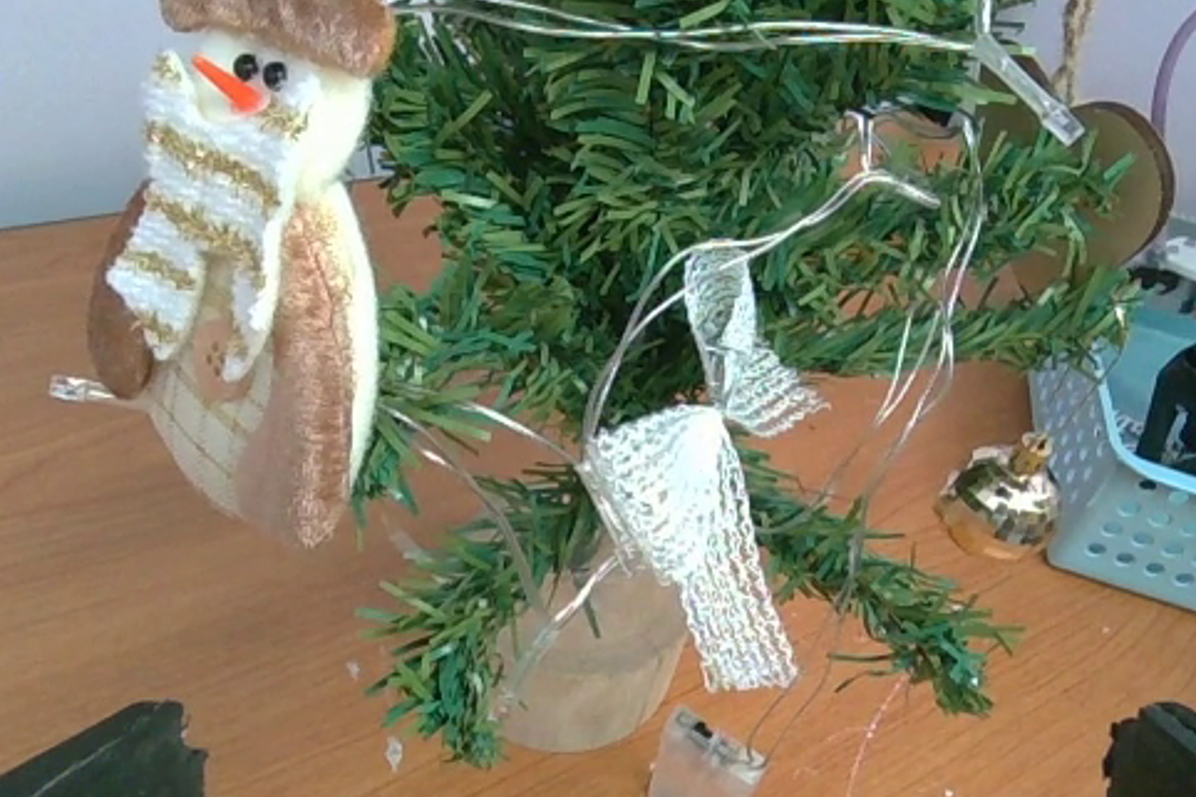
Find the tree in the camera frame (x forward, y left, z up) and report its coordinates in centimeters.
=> (20.1, 1.3, 5.2)
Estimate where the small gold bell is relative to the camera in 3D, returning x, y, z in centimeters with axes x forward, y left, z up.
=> (30.4, -11.3, -2.8)
